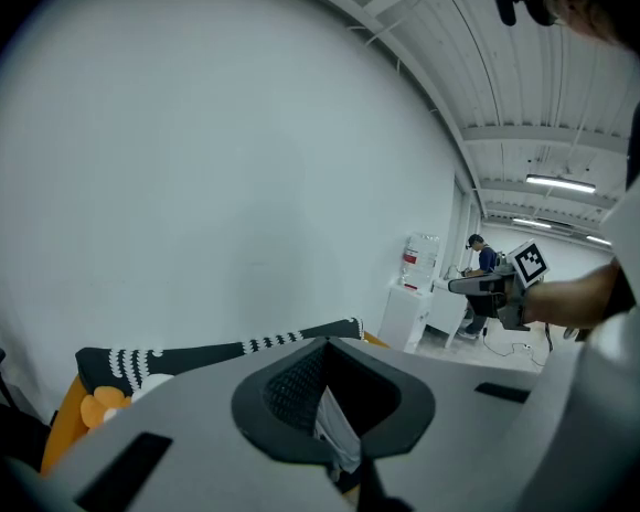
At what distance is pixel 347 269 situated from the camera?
972 millimetres

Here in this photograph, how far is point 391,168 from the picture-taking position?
1.033 metres

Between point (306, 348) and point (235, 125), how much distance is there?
0.749 metres

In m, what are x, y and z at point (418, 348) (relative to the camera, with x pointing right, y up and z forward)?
(1.215, -1.147, 1.725)

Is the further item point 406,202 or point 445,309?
point 445,309

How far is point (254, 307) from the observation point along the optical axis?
0.698 meters

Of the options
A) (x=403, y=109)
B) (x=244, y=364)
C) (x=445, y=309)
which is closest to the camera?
(x=244, y=364)

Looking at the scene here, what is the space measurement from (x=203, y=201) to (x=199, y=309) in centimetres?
41.4

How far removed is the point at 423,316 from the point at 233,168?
5.125 ft

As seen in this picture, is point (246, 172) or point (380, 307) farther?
point (380, 307)

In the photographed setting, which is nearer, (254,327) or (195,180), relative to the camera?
(195,180)

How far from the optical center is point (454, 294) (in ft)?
5.652

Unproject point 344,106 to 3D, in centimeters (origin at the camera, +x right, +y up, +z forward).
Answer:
(13.2, 82.5, 72.6)

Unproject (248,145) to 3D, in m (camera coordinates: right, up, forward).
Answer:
(-0.275, 0.426, 0.544)

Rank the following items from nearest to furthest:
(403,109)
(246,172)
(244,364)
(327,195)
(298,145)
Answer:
(244,364) < (246,172) < (298,145) < (327,195) < (403,109)

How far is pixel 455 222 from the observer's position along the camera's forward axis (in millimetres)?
2730

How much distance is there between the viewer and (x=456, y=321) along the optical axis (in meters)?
1.678

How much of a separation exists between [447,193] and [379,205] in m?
1.596

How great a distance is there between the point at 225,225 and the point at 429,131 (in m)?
2.063

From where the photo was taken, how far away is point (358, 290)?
1.076 metres

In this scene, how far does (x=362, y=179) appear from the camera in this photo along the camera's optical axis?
90.1 cm

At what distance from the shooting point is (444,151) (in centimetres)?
159.4

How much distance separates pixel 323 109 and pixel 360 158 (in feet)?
1.085
